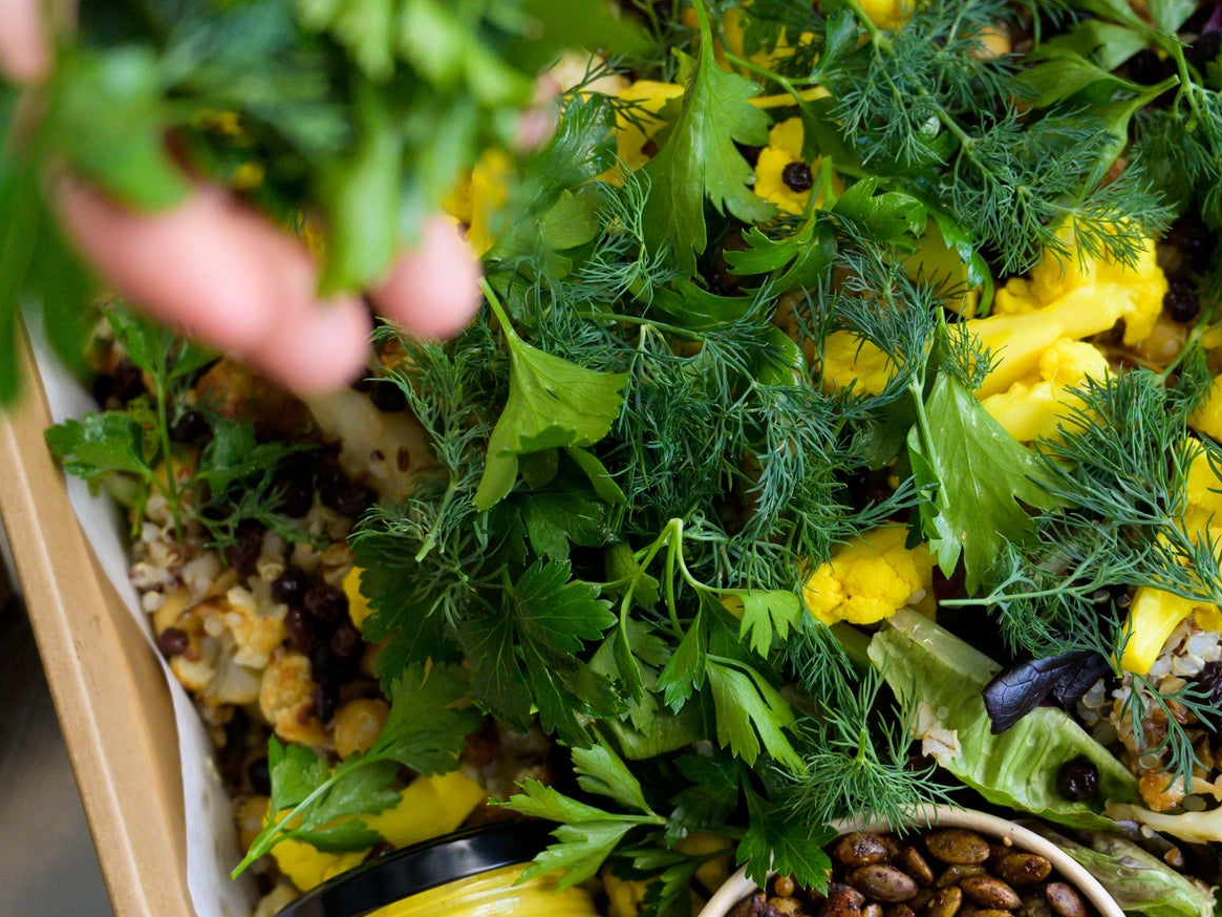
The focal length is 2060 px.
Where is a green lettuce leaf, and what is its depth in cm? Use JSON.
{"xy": [967, 728], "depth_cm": 44.9}
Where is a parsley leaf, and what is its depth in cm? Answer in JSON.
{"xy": [704, 156], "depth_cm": 43.3}
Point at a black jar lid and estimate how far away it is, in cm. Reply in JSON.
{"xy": [392, 884], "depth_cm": 44.3}
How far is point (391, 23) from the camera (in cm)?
28.3
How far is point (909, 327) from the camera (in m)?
0.435
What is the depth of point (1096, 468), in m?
0.442
